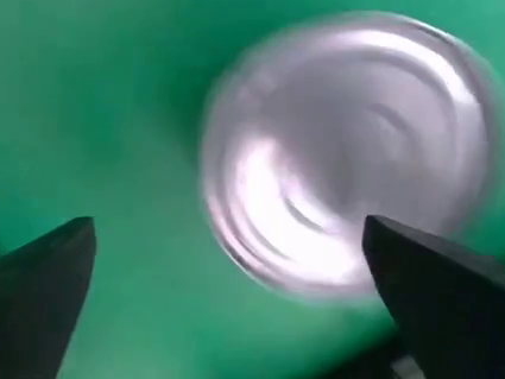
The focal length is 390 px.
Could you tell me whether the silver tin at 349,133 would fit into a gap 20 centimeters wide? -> yes
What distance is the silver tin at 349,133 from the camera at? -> About 14.3 centimeters.
